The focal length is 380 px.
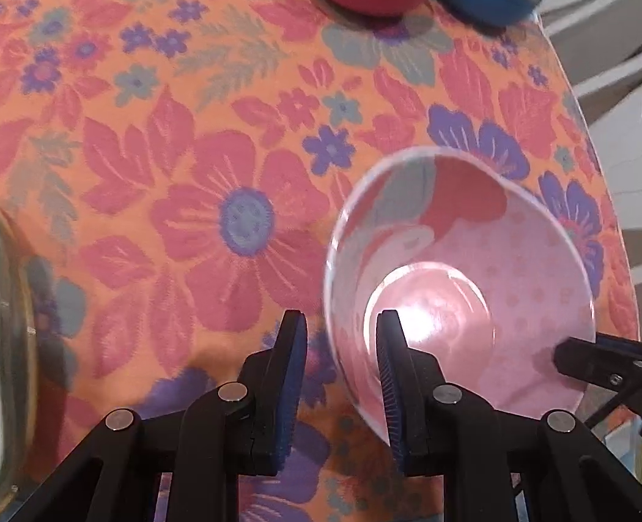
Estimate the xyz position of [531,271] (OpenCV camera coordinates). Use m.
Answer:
(0.113, 0.008, 0.181)

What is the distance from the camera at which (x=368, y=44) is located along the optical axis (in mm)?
256

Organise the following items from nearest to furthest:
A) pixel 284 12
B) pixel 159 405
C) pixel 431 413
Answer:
pixel 431 413 → pixel 159 405 → pixel 284 12

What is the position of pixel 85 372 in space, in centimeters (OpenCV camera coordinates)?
(-11.7, 5.8, 15.5)

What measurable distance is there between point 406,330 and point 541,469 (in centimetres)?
13.4

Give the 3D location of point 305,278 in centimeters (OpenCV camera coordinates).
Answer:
(-0.8, 0.9, 19.6)

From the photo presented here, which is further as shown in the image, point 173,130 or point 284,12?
point 284,12

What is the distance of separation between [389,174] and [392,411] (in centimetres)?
8.9

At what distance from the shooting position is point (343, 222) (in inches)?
4.95

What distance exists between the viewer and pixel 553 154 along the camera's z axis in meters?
0.272

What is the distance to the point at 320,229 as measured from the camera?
20.6 centimetres

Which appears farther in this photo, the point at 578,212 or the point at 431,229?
the point at 578,212

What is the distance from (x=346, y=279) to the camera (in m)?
0.138

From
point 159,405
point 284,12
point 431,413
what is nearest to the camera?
point 431,413

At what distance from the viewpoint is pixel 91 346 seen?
0.160 meters

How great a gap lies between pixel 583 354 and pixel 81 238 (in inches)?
10.23

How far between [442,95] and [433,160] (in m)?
0.147

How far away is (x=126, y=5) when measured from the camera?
21.6cm

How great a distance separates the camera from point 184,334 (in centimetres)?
17.4

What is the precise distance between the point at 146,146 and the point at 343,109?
0.416ft

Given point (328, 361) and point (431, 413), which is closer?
point (431, 413)

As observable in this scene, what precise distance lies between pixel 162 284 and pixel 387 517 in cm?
17.2

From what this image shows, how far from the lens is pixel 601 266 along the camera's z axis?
0.252 meters
